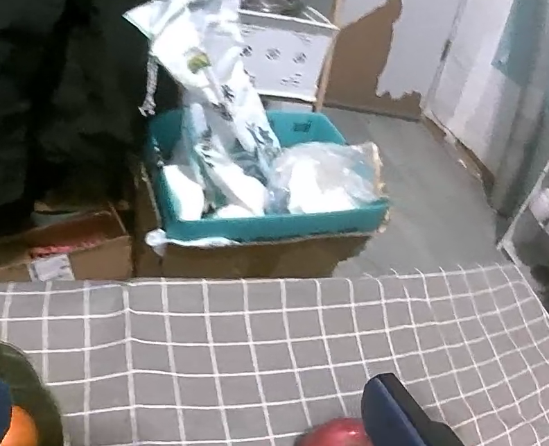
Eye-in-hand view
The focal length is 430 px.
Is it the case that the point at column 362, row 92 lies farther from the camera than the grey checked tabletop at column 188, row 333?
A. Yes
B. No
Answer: A. Yes
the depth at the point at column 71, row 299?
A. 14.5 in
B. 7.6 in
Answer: A. 14.5 in
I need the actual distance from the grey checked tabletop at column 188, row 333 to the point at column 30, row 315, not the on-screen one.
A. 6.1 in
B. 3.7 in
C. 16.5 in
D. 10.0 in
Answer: A. 6.1 in
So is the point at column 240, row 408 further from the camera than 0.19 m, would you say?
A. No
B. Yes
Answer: B. Yes
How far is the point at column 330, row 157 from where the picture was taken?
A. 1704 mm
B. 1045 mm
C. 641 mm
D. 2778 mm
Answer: C. 641 mm
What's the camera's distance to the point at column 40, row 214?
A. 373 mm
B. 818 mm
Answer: B. 818 mm
